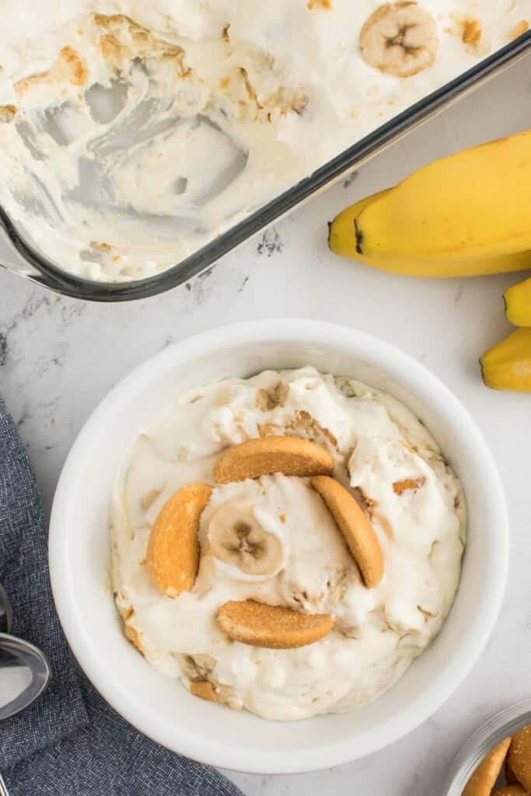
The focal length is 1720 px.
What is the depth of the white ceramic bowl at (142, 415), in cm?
57.4
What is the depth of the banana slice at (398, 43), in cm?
58.7
